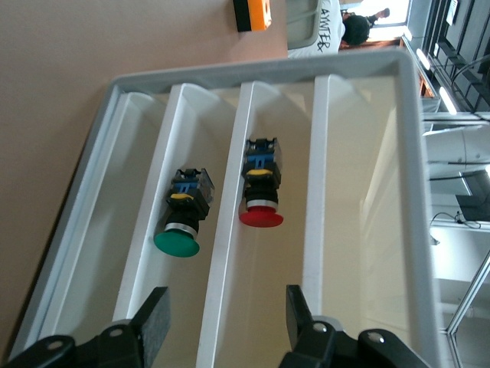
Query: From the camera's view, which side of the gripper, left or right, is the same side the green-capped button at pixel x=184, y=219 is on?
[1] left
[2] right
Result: 1
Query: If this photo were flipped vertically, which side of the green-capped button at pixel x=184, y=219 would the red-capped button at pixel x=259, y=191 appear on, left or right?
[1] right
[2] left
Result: 1
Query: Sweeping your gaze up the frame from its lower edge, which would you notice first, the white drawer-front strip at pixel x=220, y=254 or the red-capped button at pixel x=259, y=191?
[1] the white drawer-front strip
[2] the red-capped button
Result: 1
